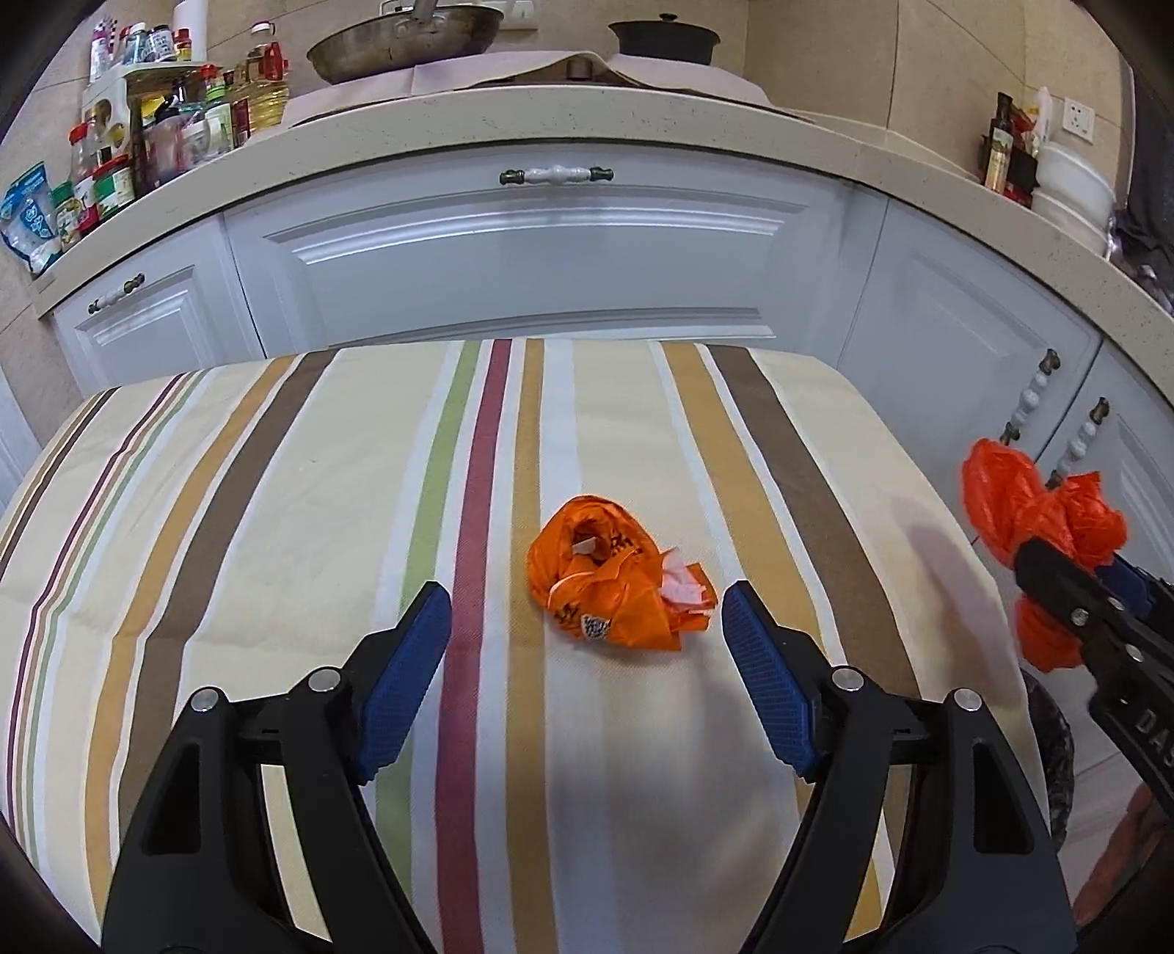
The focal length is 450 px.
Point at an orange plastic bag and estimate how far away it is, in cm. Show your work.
Location: (596, 571)
Opposite edges: (542, 530), (679, 634)
Apparent size = √((679 − 542)² + (634 − 530)²) = 172 px
Actual size ≈ 5.1 cm
Depth = focal length × actual size / apparent size = 450 × 5.1 / 172 = 13.3 cm
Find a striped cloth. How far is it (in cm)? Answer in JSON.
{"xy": [226, 525], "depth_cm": 16.7}
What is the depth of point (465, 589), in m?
0.156
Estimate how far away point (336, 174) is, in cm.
33.9
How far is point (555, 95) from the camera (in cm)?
32.8
